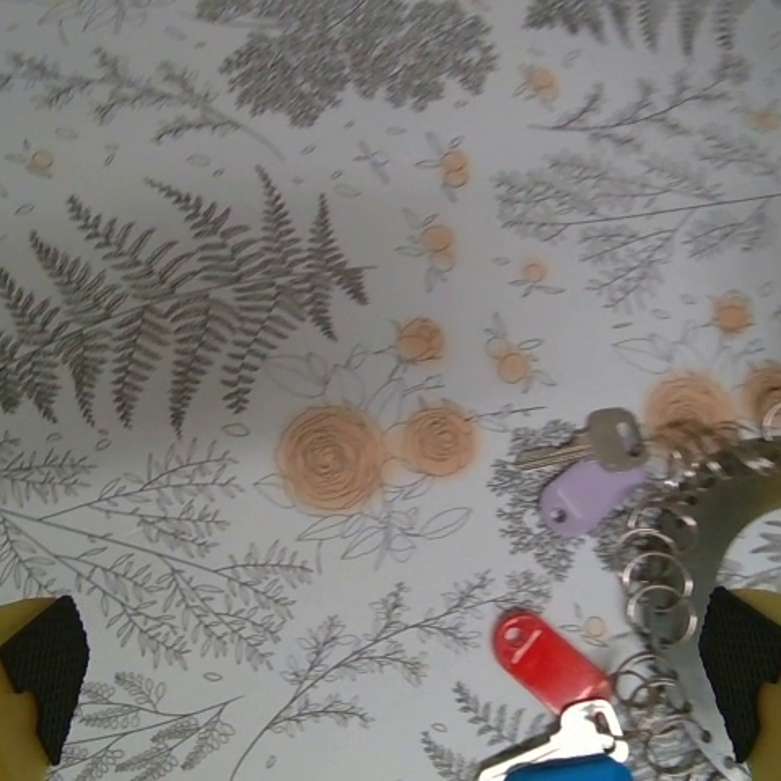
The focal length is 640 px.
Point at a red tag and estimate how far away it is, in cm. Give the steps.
Position in the image: (560, 676)
Edge pixels: (499, 624), (585, 699)
Apparent size = √((585 - 499)² + (699 - 624)²) = 114 px
Real size ≈ 4.1 cm
Depth = focal length · real size / apparent size = 640 · 4.1 / 114 = 23.0 cm
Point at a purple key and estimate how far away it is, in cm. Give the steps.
Position in the image: (586, 492)
Edge pixels: (567, 467), (607, 512)
Apparent size = √((607 - 567)² + (512 - 467)²) = 60 px
Real size ≈ 2.3 cm
Depth = focal length · real size / apparent size = 640 · 2.3 / 60 = 24.5 cm
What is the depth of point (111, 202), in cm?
24.3
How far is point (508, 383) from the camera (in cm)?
25.0
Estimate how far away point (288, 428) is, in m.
0.234
